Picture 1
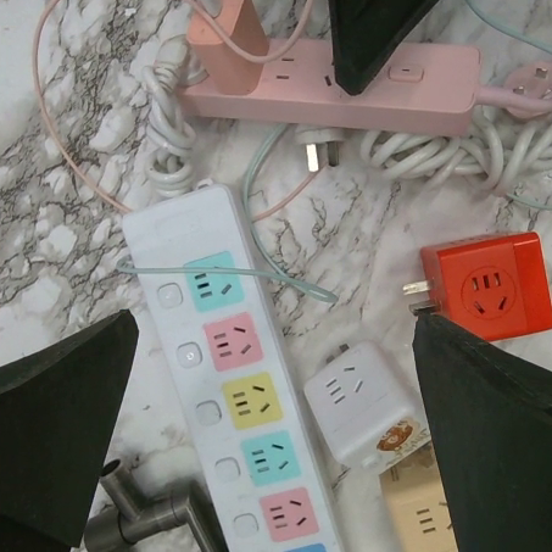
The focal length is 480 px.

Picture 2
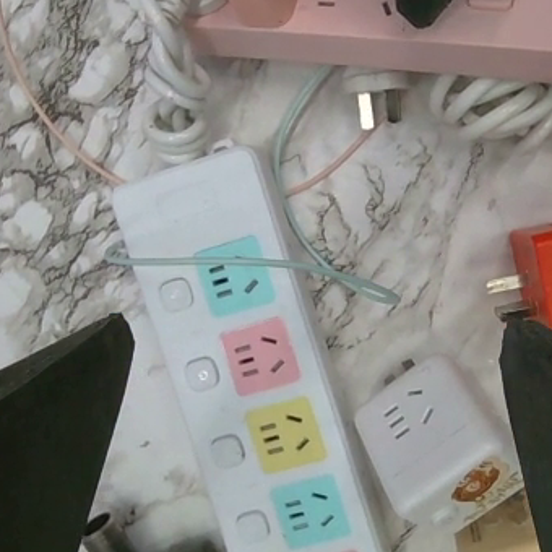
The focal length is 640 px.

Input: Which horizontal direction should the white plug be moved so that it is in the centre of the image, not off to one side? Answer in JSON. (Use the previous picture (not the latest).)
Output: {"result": "left"}
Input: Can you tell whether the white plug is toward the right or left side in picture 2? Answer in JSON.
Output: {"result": "right"}
